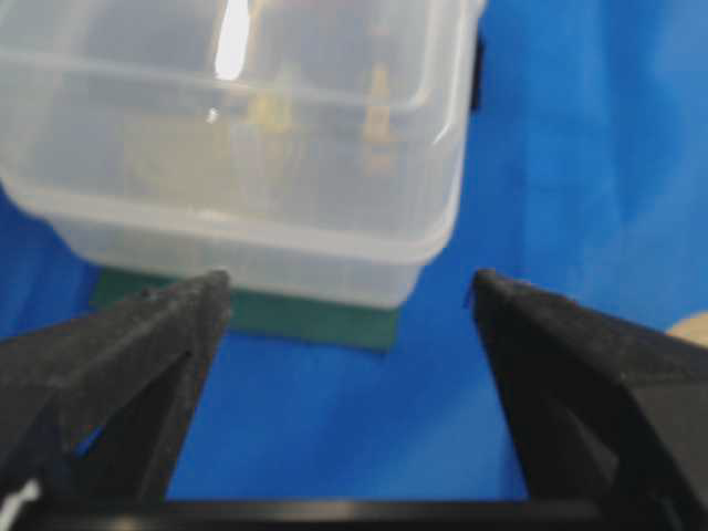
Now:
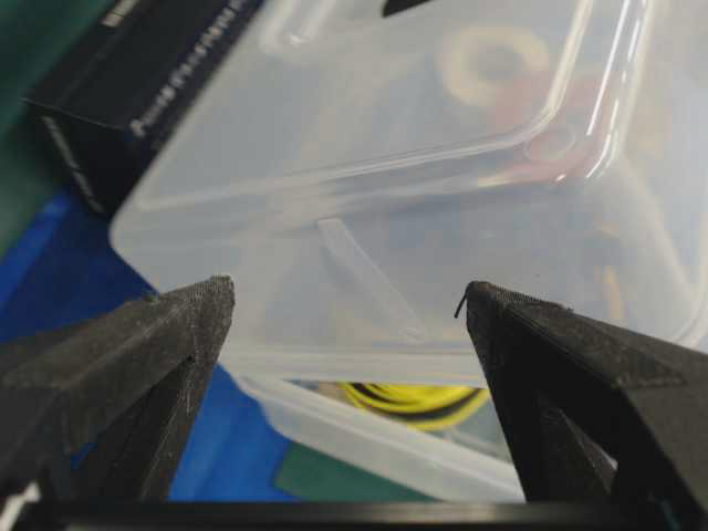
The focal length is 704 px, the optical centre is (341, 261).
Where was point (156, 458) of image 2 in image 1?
on the gripper
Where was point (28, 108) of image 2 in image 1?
out of view
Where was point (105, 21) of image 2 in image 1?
out of view
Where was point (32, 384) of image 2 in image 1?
on the gripper
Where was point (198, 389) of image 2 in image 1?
on the gripper
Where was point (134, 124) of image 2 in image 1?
out of view
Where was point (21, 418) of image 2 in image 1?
on the gripper
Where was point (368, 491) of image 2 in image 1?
hidden
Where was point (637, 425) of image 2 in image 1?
on the gripper
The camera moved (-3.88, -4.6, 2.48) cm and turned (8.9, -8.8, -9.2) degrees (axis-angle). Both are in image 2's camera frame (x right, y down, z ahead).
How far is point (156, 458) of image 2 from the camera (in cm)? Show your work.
In image 1: it moves with the camera, so can't triangulate
Estimated depth: about 12.6 cm
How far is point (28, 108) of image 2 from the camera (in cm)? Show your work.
In image 1: out of view, so can't triangulate
Estimated depth: about 29.3 cm
